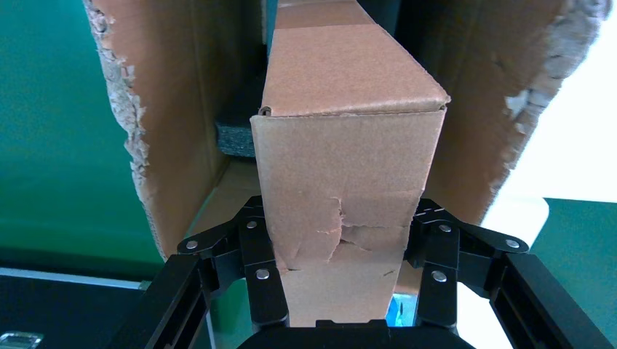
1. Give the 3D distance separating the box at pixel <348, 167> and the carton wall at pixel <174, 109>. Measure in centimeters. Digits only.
24.4
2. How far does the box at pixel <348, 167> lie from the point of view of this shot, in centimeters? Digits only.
10.5
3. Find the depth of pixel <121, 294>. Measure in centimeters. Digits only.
143.5
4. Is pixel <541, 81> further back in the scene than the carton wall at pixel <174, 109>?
Nope.
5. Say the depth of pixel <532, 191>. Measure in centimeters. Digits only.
46.3
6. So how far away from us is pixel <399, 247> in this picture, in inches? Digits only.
5.0
